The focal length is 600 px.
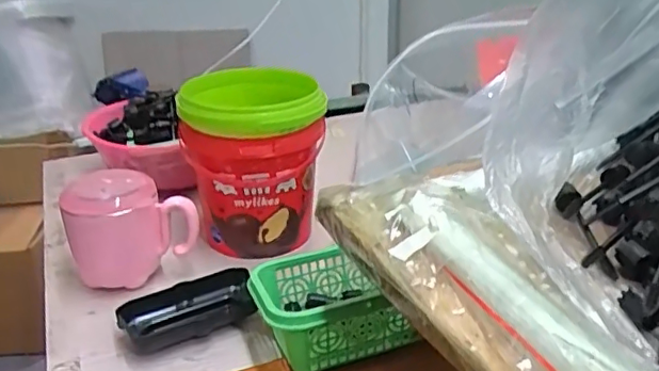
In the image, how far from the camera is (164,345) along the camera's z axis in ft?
1.52

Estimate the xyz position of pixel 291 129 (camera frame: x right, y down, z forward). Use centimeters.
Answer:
(-3.2, -4.8, 51.6)

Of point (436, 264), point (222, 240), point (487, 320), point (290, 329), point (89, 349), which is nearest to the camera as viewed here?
point (487, 320)

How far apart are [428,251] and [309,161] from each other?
25.6 centimetres

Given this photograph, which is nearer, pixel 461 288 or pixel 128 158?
pixel 461 288

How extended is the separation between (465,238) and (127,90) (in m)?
0.66

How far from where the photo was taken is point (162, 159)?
0.65 m

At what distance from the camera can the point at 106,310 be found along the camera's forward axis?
0.49 metres

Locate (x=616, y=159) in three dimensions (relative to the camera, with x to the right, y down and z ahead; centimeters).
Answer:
(18.3, -1.7, 38.5)

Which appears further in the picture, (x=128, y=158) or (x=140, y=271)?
(x=128, y=158)

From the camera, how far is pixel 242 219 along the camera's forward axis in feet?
1.81

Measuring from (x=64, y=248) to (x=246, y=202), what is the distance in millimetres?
201

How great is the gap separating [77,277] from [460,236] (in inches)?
15.34

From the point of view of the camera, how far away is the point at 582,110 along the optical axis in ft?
1.07

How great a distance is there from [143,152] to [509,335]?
0.49 metres

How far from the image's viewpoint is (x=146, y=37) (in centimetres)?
165.8

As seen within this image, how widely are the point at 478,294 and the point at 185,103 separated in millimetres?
336

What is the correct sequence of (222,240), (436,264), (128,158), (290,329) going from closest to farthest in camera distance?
1. (436,264)
2. (290,329)
3. (222,240)
4. (128,158)

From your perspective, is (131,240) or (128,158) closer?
(131,240)

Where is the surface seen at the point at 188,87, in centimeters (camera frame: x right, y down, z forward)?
(-13.6, -9.4, 57.9)

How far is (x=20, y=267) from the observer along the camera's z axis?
1374mm

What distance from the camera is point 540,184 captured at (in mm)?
326

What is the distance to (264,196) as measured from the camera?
541 mm
